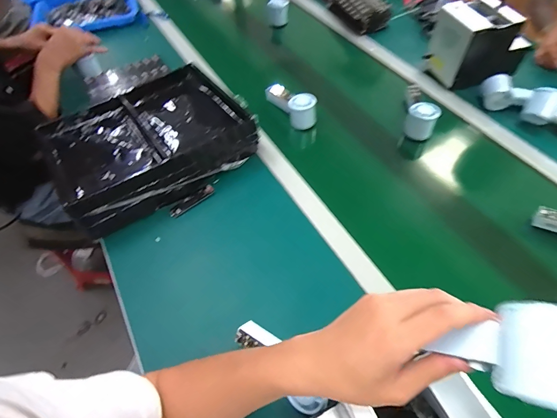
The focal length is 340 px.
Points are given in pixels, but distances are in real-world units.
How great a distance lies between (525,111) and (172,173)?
74.0 centimetres

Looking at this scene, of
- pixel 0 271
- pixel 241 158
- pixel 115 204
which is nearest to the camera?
pixel 115 204

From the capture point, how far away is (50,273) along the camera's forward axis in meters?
1.366

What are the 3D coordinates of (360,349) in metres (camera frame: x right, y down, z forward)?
(0.065, 0.110, 0.265)

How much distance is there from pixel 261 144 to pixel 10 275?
48.90 inches

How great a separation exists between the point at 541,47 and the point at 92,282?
1.625m

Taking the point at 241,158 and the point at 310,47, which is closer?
the point at 241,158

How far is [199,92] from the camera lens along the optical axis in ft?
2.525

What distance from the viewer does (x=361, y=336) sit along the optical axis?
272mm

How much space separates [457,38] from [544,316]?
28.02 inches

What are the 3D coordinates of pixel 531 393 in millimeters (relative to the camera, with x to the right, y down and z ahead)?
(161, 117, 215)

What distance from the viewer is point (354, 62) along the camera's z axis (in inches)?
51.48

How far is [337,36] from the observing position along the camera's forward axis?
3.994ft

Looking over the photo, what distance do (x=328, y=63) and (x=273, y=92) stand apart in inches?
23.53

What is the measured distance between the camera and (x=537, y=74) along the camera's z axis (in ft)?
2.639

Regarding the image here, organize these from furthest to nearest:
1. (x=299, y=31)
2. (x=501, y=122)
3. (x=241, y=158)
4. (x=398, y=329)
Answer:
1. (x=299, y=31)
2. (x=501, y=122)
3. (x=241, y=158)
4. (x=398, y=329)

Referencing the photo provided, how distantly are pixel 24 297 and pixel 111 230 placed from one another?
100.7 cm

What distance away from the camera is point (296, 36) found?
3.760 ft

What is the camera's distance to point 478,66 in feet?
2.568

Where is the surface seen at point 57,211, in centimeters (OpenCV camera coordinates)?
(-62.7, 0.8, 95.6)

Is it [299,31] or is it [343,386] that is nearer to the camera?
[343,386]

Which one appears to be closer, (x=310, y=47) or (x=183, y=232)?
(x=183, y=232)

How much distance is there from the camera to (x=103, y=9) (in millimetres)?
1096
